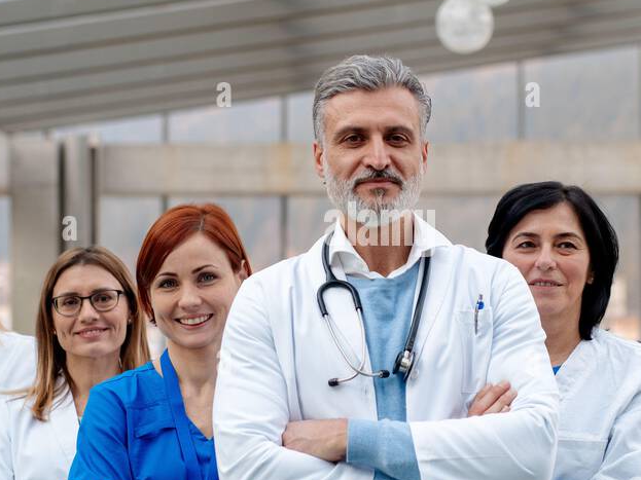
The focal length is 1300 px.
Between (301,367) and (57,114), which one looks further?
(57,114)

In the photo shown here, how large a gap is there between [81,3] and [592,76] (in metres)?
8.19

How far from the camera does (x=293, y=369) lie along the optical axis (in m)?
2.48

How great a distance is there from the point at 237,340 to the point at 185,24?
31.6 feet

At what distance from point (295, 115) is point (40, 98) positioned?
12.7 feet

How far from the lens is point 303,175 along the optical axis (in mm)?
16001

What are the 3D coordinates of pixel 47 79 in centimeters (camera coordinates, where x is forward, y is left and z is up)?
(1303, 268, 158)

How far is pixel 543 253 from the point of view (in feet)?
9.26

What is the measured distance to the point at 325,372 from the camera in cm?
247

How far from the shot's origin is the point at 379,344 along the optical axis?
249cm

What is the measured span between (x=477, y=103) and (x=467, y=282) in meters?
14.4

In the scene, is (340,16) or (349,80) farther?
(340,16)

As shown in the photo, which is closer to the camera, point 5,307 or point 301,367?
point 301,367

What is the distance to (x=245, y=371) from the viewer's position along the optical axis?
244cm

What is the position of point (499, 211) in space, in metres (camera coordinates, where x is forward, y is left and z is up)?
(2.96, -0.41, 0.07)

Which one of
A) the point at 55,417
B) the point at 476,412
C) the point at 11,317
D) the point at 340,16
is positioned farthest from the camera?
the point at 11,317

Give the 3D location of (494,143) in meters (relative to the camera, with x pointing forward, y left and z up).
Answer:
(15.92, -2.13, 1.18)

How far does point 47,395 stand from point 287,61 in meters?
10.8

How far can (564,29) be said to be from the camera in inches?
592

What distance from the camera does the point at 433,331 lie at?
247 centimetres

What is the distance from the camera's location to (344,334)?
2.48 meters

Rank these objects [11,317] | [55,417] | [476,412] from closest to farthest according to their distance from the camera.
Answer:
[476,412]
[55,417]
[11,317]

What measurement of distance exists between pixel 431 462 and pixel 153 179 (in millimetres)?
14171
